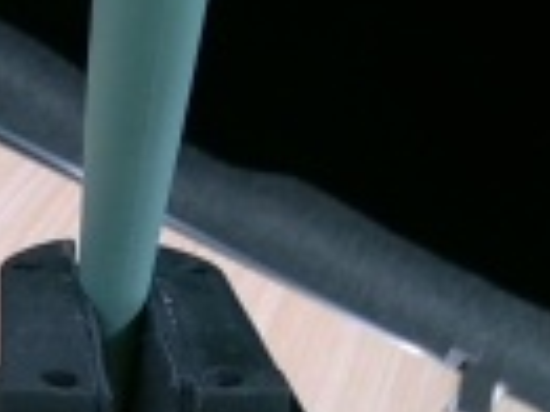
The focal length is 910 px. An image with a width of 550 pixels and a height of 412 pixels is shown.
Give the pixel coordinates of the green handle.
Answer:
(161, 27)

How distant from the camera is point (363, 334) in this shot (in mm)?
605

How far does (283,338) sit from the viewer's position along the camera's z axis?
1.885 feet

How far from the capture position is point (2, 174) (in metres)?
0.582

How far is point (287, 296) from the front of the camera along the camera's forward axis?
1.971ft

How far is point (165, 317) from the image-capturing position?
0.097 metres

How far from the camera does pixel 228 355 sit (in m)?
0.090

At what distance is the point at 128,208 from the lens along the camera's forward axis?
0.303ft
